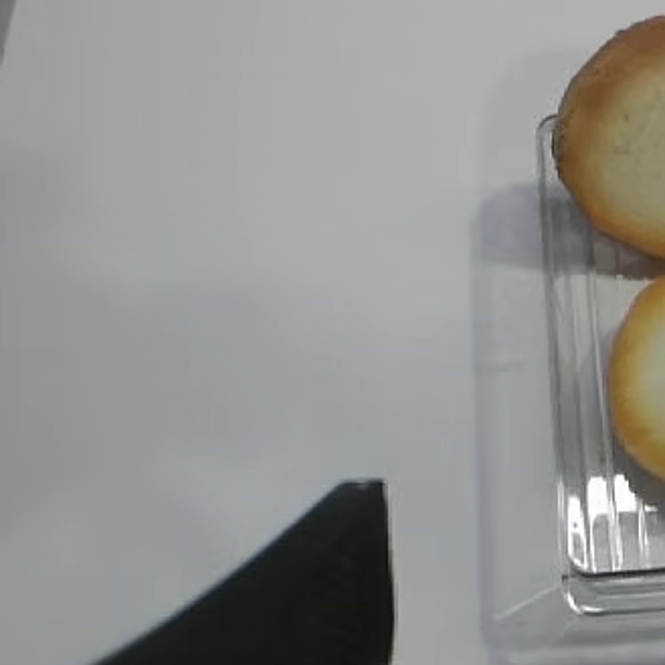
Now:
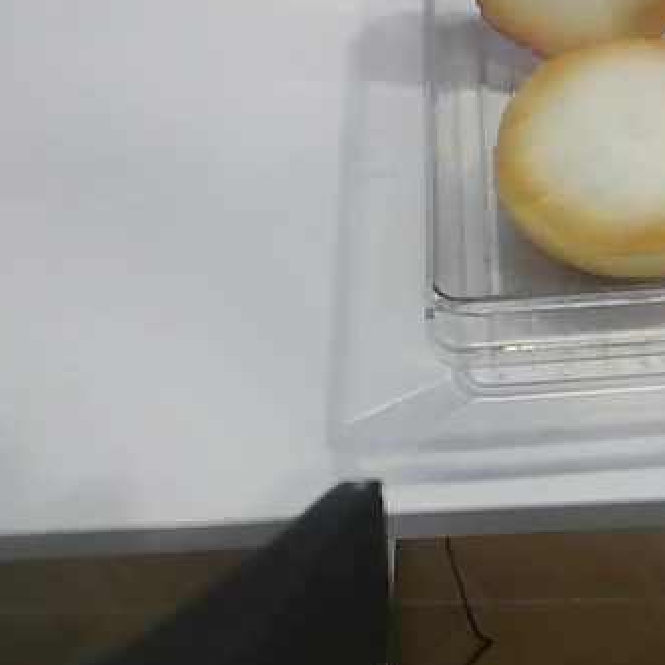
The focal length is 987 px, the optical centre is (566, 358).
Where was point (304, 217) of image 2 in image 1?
[447, 413]
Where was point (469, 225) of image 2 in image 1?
[586, 422]
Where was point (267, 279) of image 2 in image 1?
[423, 479]
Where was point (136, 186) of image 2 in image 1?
[307, 382]
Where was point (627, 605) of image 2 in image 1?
out of view
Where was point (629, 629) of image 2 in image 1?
out of view
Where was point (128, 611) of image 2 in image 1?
hidden
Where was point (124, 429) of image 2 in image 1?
hidden
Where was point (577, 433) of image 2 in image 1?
out of view
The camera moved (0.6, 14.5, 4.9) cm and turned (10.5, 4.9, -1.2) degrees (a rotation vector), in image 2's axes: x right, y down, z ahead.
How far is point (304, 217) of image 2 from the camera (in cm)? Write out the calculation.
Match in image 1: (447, 413)
Lens distortion: small
Corrected for the turn = (447, 413) rotated by (-10.5, -4.9, 1.2) degrees = (352, 597)
Disparity in y = 597 − 217 = 380 px
Pixels from centre = 597 − 358 = 239 px
Depth = (focal length × move down − pixels from centre × move ahead) / disparity = (987 × 14.5 − 239 × 4.9) / 380 = (14311.5 − 1171.1) / 380 = 13140.4 / 380 = 34.6 cm
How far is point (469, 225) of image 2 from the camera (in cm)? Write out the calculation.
Match in image 1: (586, 422)
Lens distortion: small
Corrected for the turn = (586, 422) rotated by (-10.5, -4.9, 1.2) degrees = (497, 608)
Disparity in y = 608 − 225 = 383 px
Pixels from centre = 608 − 358 = 250 px
Depth = (focal length × move down − pixels from centre × move ahead) / disparity = (987 × 14.5 − 250 × 4.9) / 383 = (14311.5 − 1225) / 383 = 13086.5 / 383 = 34.2 cm
